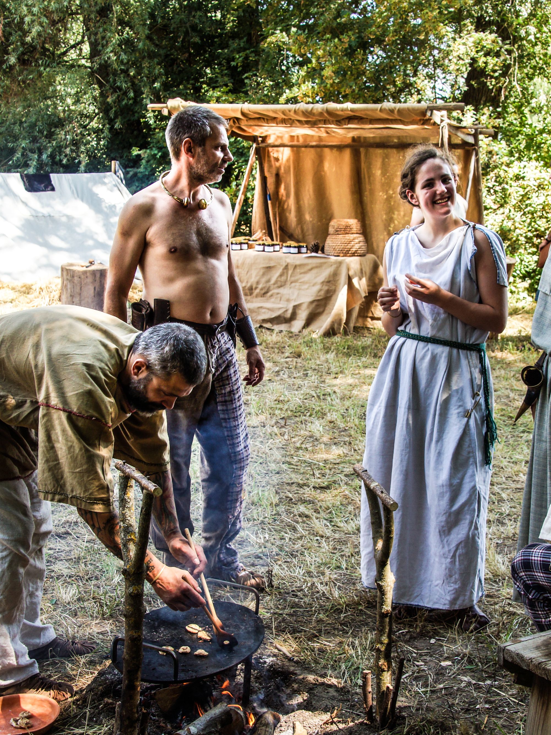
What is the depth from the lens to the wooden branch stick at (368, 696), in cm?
243.4
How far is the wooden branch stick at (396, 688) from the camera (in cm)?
237.5
